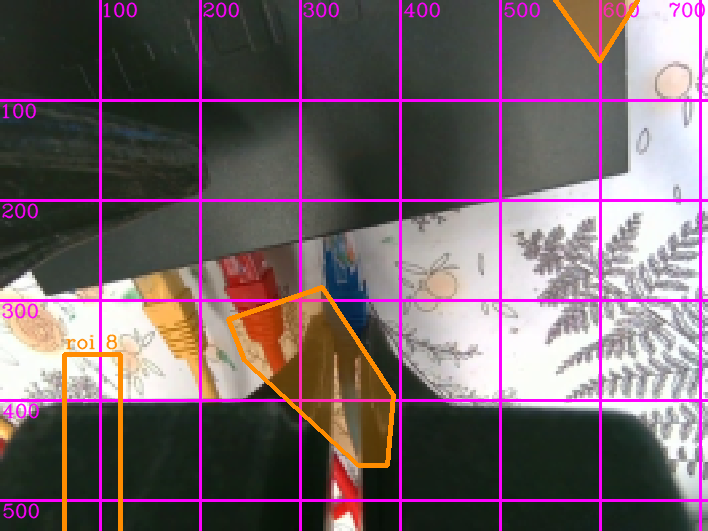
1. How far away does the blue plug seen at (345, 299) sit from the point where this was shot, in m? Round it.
approx. 0.13 meters
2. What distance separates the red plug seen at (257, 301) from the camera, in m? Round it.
approx. 0.13 meters
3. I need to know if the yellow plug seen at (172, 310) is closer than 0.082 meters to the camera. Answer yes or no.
no
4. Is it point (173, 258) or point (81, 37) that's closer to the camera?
point (81, 37)
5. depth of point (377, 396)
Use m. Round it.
approx. 0.08 meters
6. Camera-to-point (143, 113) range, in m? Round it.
approx. 0.10 meters
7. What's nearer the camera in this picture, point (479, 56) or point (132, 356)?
point (479, 56)
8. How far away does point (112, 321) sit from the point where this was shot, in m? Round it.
approx. 0.17 meters
